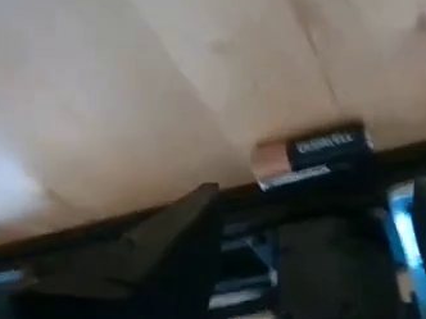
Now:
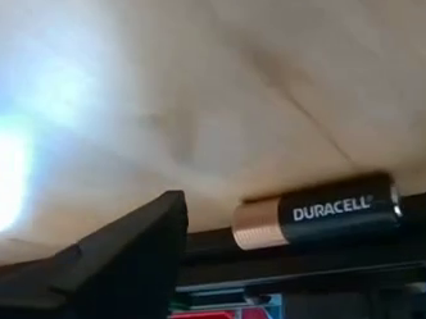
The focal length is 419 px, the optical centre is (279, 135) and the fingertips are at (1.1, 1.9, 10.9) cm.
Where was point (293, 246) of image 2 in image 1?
[296, 185]
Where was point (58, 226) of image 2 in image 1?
[99, 176]
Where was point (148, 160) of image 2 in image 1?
[206, 91]
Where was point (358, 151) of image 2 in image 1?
[345, 96]
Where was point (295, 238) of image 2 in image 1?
[298, 179]
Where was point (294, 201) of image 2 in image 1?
[298, 143]
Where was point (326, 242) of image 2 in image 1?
[319, 182]
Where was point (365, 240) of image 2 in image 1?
[344, 180]
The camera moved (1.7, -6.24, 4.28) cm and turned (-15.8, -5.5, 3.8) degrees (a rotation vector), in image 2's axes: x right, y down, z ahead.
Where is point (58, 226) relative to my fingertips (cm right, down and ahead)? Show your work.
Match in image 1: (99, 176)
Lens distortion: small
Corrected for the turn = (99, 176) rotated by (15.8, 5.5, -3.8) degrees = (143, 70)
Shift in y = 70 − 226 = -156 px
Pixels from centre = 70 − 135 = -65 px
Depth = (focal length × move down − pixels from centre × move ahead) / shift = (419 × (-6.24) − (-65) × 4.28) / (-156) = (-2614.56 − (-278.2)) / (-156) = -2336.36 / (-156) = 15.0 cm
Right of the camera = (x − centre x) × depth / focal length = (58 − 279) × 15.0 / 419 = -7.9 cm
Down from the camera = (y − centre y) × depth / focal length = (226 − 135) × 15.0 / 419 = 3.3 cm
Offset = (right, down, depth) − fingertips = (-7.9, 3.3, 15.0) − (1.1, 1.9, 10.9) = (-9.0, 1.4, 4.1) cm
Between the fingers? no
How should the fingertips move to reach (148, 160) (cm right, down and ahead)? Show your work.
Match in image 1: (206, 91)
Lens distortion: small
Corrected for the turn = (206, 91) rotated by (15.8, 5.5, -3.8) degrees = (237, -27)
Shift in y = -27 − 160 = -187 px
Pixels from centre = -27 − 135 = -162 px
Depth = (focal length × move down − pixels from centre × move ahead) / shift = (419 × (-6.24) − (-162) × 4.28) / (-187) = (-2614.56 − (-693.36)) / (-187) = -1921.2 / (-187) = 10.3 cm
Right of the camera = (x − centre x) × depth / focal length = (148 − 279) × 10.3 / 419 = -3.2 cm
Down from the camera = (y − centre y) × depth / focal length = (160 − 135) × 10.3 / 419 = 0.6 cm
Offset = (right, down, depth) − fingertips = (-3.2, 0.6, 10.3) − (1.1, 1.9, 10.9) = (-4.3, -1.3, -0.6) cm
Between the fingers? maybe
